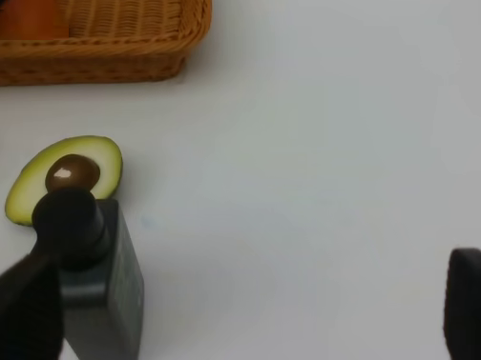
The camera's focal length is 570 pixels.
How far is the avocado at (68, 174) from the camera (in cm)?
41.0
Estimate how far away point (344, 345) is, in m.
0.376
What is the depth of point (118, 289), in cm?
32.0
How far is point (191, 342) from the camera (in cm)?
38.0
